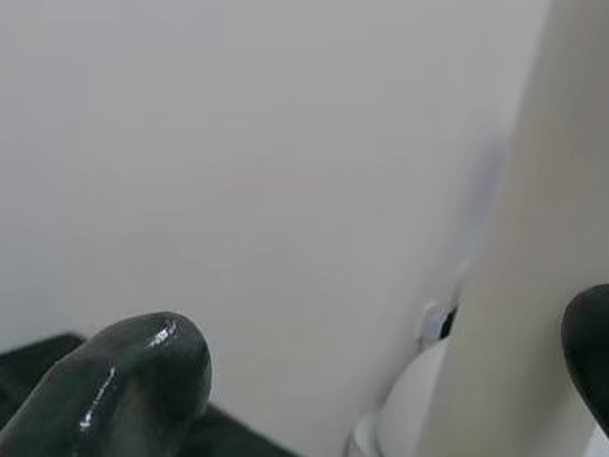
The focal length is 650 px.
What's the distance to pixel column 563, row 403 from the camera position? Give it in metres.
0.104 m
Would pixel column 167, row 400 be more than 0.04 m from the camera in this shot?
yes
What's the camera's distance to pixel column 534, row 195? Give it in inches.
4.0 in
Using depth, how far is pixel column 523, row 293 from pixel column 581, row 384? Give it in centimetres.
1.7 cm
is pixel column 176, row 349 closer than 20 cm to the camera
yes
